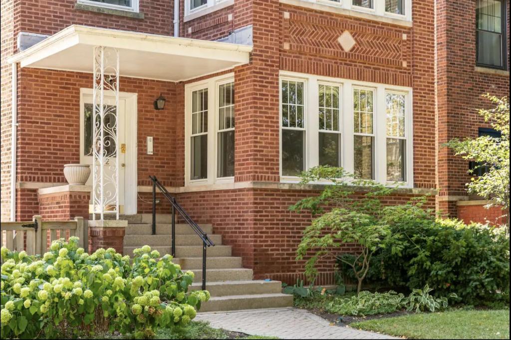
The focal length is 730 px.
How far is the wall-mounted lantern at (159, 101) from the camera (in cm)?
1432.8
